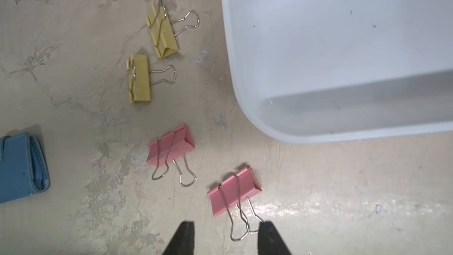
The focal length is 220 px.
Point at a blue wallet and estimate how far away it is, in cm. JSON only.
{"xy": [10, 169], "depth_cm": 27.7}
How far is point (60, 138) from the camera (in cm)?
28.2
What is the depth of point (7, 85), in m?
0.304
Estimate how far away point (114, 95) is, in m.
0.263
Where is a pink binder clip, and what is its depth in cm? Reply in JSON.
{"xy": [234, 191], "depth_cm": 21.5}
